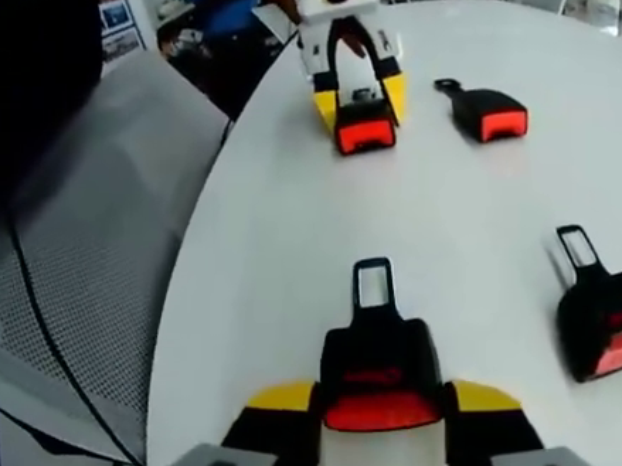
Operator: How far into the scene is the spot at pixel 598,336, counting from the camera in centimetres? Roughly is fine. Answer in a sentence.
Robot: I'd estimate 7 cm.
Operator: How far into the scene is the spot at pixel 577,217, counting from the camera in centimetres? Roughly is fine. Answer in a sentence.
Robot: I'd estimate 14 cm.
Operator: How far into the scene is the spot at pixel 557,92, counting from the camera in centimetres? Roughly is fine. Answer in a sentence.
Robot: I'd estimate 24 cm.
